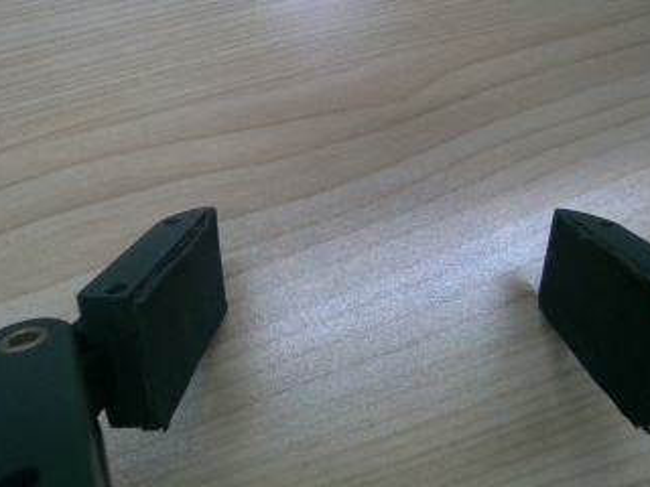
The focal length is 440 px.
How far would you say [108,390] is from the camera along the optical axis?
0.07m

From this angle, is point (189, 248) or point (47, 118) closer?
point (189, 248)

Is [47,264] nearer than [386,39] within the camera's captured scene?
Yes

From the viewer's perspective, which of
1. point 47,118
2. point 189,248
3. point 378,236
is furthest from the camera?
point 47,118

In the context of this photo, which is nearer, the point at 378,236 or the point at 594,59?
the point at 378,236

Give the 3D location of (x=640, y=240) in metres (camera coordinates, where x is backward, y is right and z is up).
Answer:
(-0.074, 0.056, 0.001)

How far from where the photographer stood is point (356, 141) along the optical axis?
12.4 centimetres

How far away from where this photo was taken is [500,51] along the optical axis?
137 millimetres

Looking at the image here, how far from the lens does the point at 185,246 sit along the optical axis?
80mm

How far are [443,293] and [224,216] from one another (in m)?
0.06

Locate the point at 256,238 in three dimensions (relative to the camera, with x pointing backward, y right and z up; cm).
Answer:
(-11.3, -1.7, 0.1)

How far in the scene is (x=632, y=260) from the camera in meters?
0.07

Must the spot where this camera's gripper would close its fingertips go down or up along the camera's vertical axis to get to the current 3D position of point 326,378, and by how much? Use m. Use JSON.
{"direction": "down", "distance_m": 0.028}

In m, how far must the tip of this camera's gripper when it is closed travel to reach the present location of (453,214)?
0.02

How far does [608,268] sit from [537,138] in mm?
62

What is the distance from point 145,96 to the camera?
13.5 centimetres

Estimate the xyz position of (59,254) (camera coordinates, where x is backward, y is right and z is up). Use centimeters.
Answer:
(-11.3, -6.5, -0.3)

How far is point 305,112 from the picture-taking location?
0.426 feet

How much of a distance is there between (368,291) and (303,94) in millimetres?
65

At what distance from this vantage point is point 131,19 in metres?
0.15

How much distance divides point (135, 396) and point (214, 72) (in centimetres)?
10.3

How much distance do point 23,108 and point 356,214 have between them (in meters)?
0.10

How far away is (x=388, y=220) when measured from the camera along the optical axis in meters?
0.11

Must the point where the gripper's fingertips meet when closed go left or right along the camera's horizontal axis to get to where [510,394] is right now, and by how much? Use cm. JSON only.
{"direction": "right", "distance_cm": 2.3}

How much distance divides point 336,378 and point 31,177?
0.10 m

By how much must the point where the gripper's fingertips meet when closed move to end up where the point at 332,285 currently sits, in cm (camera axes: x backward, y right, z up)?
(0.4, -1.6, -0.8)

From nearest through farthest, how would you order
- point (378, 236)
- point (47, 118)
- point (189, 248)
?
point (189, 248) → point (378, 236) → point (47, 118)
